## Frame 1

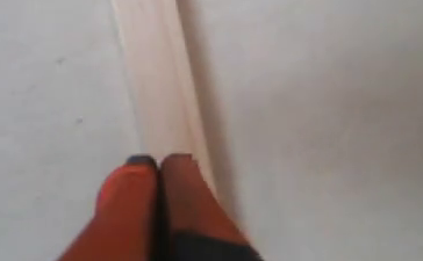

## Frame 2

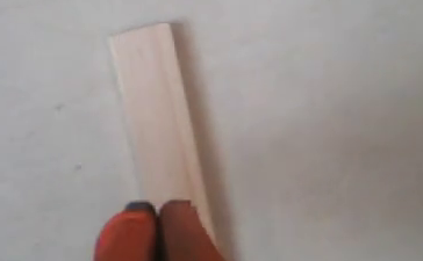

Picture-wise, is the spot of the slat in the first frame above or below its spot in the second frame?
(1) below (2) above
2

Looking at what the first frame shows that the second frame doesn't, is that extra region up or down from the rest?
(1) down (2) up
1

